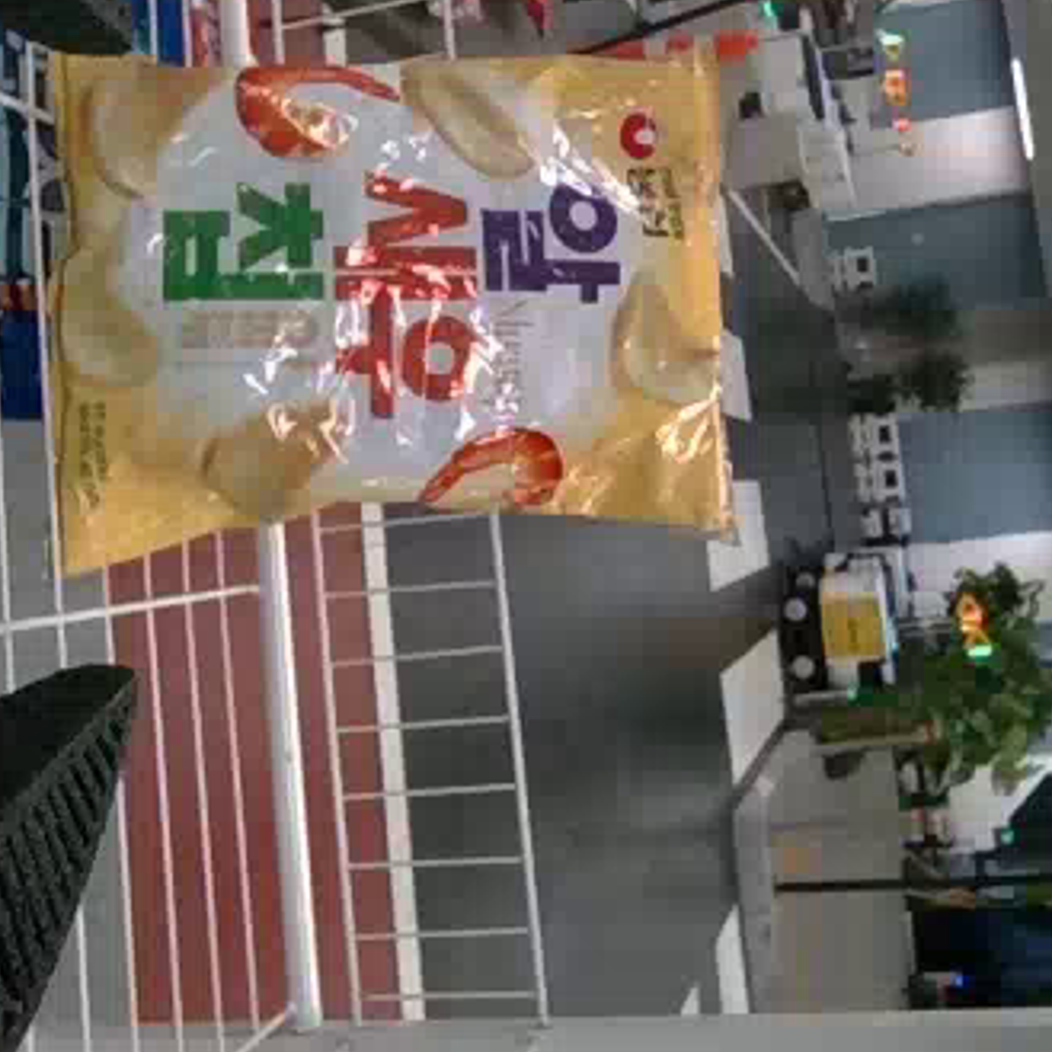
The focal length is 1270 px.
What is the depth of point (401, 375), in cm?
41.5
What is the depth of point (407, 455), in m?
0.417
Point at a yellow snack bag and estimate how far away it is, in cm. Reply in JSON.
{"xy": [398, 305], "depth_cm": 41.6}
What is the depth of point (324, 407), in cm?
40.6
